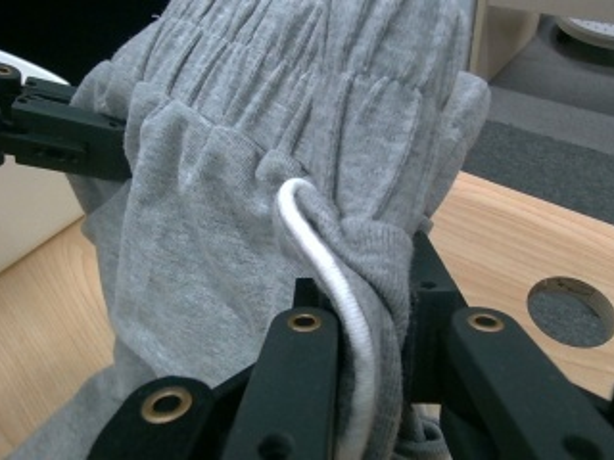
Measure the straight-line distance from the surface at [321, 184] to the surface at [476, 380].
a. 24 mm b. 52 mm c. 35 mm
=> b. 52 mm
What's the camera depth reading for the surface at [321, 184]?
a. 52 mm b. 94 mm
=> b. 94 mm
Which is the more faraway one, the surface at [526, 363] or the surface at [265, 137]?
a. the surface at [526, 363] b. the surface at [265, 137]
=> b. the surface at [265, 137]
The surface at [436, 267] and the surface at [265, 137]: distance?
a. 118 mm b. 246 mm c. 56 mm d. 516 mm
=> c. 56 mm
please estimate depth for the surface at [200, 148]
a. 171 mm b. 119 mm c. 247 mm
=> b. 119 mm
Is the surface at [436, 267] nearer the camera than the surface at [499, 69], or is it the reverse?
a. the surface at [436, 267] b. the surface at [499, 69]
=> a. the surface at [436, 267]
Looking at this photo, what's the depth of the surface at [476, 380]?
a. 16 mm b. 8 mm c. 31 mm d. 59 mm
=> d. 59 mm
